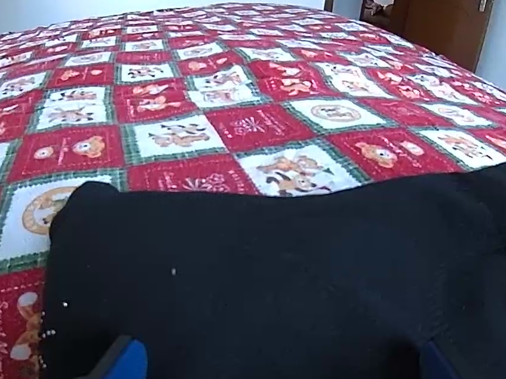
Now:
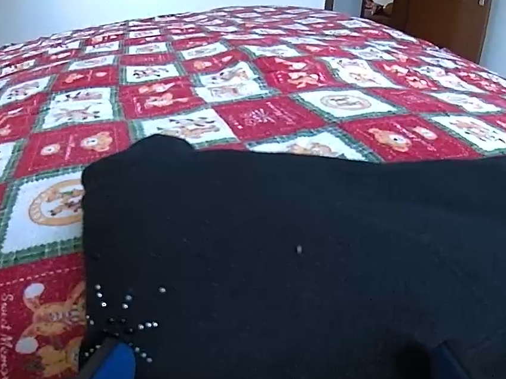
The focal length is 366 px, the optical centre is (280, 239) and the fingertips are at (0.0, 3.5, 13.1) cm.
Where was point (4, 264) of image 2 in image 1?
out of view
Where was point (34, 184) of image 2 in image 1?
[28, 190]
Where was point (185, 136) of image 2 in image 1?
[175, 144]
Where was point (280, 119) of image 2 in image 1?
[269, 128]
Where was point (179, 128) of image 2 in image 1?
[170, 135]
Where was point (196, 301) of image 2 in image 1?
[177, 319]
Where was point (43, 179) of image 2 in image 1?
[36, 185]
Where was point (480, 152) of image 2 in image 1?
[465, 169]
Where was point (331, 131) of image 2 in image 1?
[319, 143]
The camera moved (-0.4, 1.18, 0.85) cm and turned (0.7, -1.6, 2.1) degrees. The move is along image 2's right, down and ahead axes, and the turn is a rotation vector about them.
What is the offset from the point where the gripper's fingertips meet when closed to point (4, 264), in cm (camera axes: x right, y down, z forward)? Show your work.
Match in image 1: out of view, so can't triangulate
Depth by eye ≈ 15.0 cm
Right of the camera ≈ -14.3 cm
Down from the camera ≈ 1.3 cm
Offset = (right, down, depth) - fingertips = (-14.3, 1.3, 15.0) - (0.0, 3.5, 13.1) = (-14.3, -2.2, 1.9) cm
Is that point where the fingertips would close? no
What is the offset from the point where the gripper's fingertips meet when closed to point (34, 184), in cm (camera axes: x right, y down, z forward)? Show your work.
Match in image 1: (28, 190)
Lens distortion: too large to triangulate
Depth by eye ≈ 20.5 cm
Right of the camera ≈ -16.6 cm
Down from the camera ≈ -3.7 cm
Offset = (right, down, depth) - fingertips = (-16.6, -3.7, 20.5) - (0.0, 3.5, 13.1) = (-16.6, -7.2, 7.4) cm
Is that point where the fingertips would close? no
